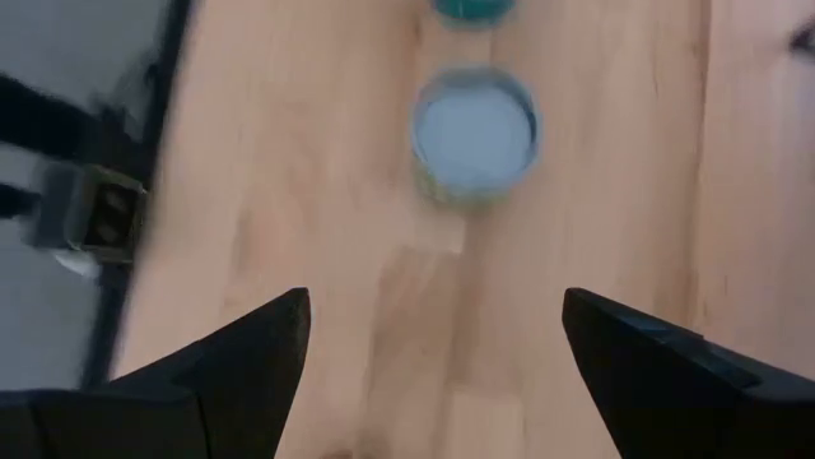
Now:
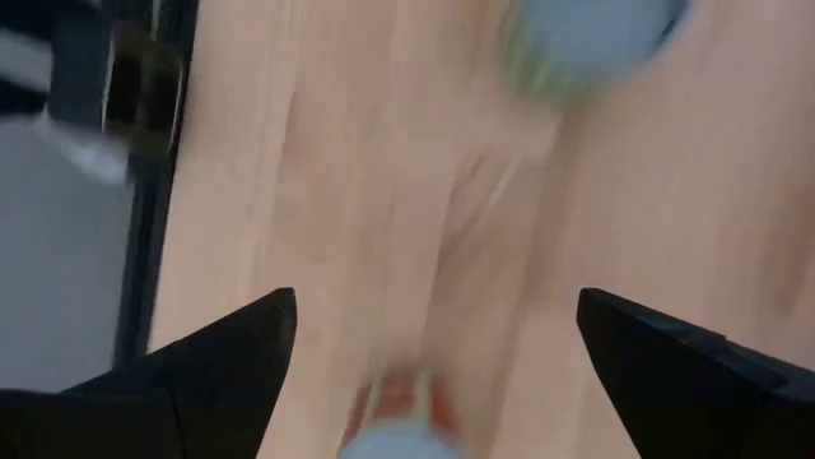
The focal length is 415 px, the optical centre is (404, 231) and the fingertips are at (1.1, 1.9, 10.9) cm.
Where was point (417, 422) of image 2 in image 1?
out of view
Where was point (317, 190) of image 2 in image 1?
[263, 289]
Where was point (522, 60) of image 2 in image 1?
[424, 184]
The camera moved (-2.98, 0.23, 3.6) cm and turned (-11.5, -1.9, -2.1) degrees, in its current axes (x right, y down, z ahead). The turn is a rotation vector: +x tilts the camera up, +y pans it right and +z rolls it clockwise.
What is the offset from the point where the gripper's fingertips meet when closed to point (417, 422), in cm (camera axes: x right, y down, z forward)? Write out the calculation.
Match in image 1: out of view, so can't triangulate
Depth by eye ≈ 17.8 cm
Right of the camera = (x − centre x) × depth / focal length = (417 − 404) × 17.8 / 415 = 0.6 cm
Down from the camera = (y − centre y) × depth / focal length = (422 − 231) × 17.8 / 415 = 8.2 cm
From the fingertips = (right, down, depth) − fingertips = (0.6, 8.2, 17.8) − (1.1, 1.9, 10.9) = (-0.5, 6.3, 6.9) cm
Between the fingers? no
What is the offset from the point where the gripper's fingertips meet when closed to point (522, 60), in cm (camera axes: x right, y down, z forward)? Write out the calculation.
Match in image 1: (424, 184)
Lens distortion: small
Corrected for the turn = (424, 184) rotated by (11.5, 1.9, 2.1) degrees = (442, 97)
Disparity in x = 442 − 522 = -80 px
Pixels from centre = 442 − 404 = 38 px
Depth = (focal length × move right − pixels from centre × move ahead) / disparity = (415 × (-2.98) − 38 × 3.6) / (-80) = (-1236.7 − 136.8) / (-80) = -1373.5 / (-80) = 17.2 cm
Right of the camera = (x − centre x) × depth / focal length = (522 − 404) × 17.2 / 415 = 4.9 cm
Down from the camera = (y − centre y) × depth / focal length = (60 − 231) × 17.2 / 415 = -7.1 cm
From the fingertips = (right, down, depth) − fingertips = (4.9, -7.1, 17.2) − (1.1, 1.9, 10.9) = (3.8, -9.0, 6.3) cm
Between the fingers? no
